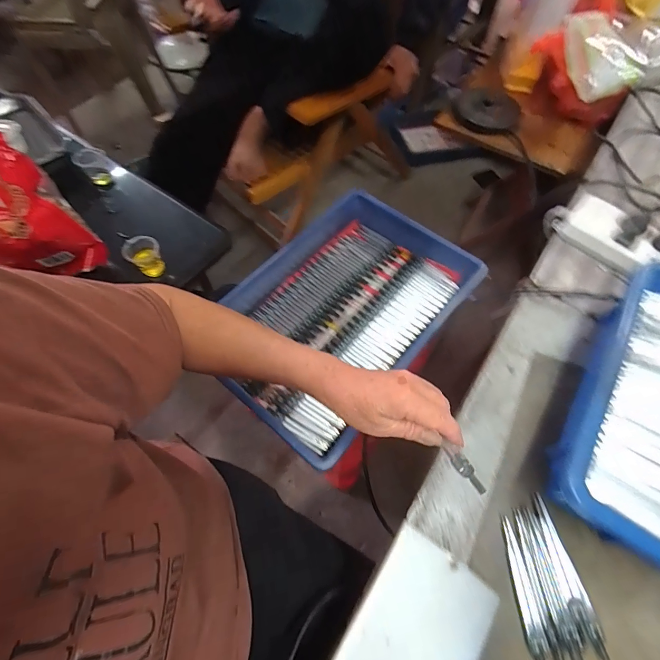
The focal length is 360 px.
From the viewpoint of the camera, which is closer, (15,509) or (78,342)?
(15,509)

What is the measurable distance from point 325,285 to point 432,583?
45.0cm

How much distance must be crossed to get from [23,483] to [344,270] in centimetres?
55.0

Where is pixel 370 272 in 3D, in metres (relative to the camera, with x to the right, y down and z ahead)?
(0.076, -0.107, 0.658)

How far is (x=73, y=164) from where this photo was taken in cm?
62.6

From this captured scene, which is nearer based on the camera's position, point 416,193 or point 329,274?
point 329,274

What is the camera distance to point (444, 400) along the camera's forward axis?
0.323m

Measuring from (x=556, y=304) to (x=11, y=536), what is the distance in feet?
1.723

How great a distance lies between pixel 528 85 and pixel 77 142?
37.58 inches

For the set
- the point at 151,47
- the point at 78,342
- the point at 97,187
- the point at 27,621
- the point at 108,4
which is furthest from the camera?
the point at 151,47

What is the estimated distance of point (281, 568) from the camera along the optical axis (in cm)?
37.8

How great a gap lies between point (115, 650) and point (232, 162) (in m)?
1.008

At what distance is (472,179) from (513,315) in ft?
3.957

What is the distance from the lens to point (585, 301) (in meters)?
0.436

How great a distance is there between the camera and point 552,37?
0.677 metres

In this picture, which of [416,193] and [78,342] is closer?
[78,342]

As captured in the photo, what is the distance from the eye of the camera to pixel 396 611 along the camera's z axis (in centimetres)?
29.5

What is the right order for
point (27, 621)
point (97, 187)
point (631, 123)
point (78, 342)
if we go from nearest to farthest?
point (27, 621) < point (78, 342) < point (631, 123) < point (97, 187)

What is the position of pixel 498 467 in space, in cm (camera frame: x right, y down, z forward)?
(16.8, 13.7, 35.3)

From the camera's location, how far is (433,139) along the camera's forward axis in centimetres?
142.7

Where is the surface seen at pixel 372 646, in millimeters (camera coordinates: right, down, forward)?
(34, 253, 285)

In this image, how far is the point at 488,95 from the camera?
78.8 centimetres

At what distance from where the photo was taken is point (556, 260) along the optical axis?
46.4cm
